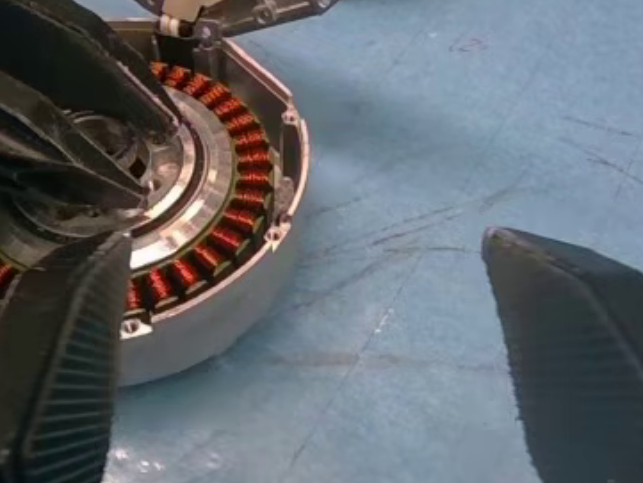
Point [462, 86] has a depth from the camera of 22.5 centimeters.
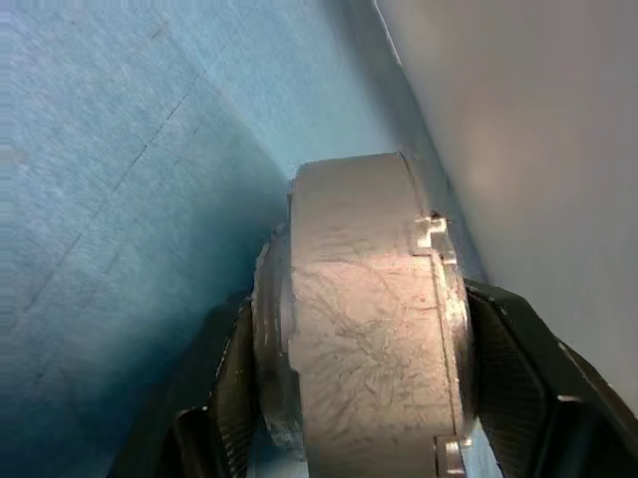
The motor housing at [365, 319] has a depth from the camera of 7.1 centimeters.
